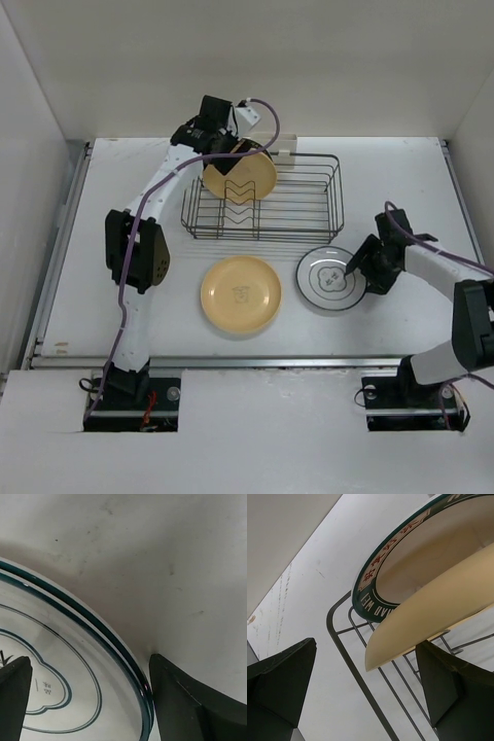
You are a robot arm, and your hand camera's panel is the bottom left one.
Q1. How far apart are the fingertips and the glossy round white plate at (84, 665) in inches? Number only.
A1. 0.3

